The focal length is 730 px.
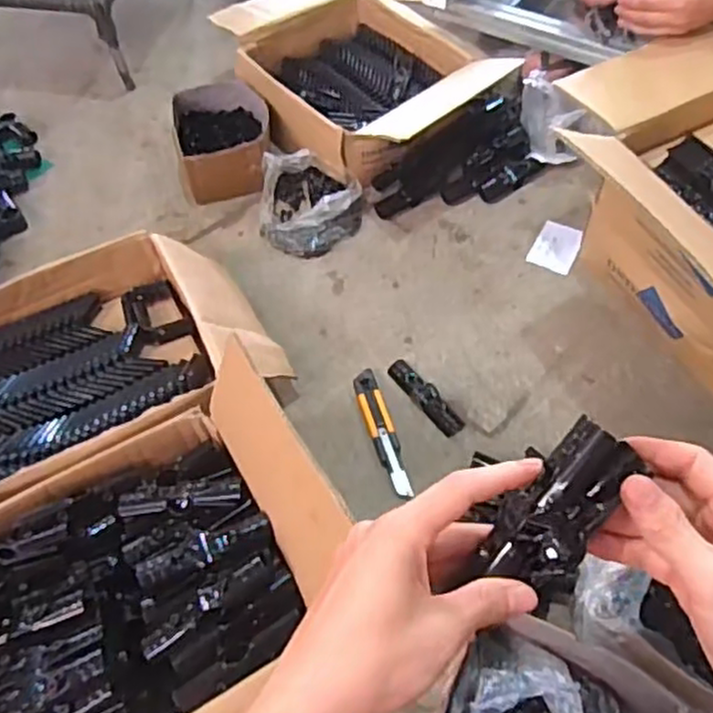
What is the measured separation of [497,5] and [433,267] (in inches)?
21.00

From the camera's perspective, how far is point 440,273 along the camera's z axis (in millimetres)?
1113

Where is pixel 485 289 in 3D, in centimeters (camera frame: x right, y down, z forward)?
(19.6, -10.5, 107.5)

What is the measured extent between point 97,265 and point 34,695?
21.98 inches

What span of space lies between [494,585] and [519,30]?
3.839ft

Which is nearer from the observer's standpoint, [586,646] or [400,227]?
[586,646]

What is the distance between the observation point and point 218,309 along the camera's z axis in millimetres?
953

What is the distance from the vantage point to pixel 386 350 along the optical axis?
1.040 metres

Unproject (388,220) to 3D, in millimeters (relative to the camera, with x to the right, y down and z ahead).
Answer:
(56, -226, 1173)

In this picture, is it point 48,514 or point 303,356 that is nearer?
point 48,514

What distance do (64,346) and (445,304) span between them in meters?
0.543

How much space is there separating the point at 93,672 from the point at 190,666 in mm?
83

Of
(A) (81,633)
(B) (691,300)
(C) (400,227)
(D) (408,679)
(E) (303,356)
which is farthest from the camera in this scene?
(C) (400,227)

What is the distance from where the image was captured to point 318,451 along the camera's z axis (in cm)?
92.7

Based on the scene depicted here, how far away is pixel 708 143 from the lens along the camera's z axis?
897 millimetres

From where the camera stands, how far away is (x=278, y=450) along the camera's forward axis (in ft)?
2.305

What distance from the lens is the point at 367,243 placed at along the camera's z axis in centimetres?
114.9

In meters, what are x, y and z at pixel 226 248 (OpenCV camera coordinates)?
(-0.204, -0.177, 1.153)

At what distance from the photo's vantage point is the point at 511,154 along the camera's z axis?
46.99 inches

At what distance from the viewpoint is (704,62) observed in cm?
92.1

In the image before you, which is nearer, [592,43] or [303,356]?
[303,356]

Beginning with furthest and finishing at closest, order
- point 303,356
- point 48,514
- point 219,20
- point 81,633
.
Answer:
point 219,20
point 303,356
point 48,514
point 81,633

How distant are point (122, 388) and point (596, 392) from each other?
2.059 ft
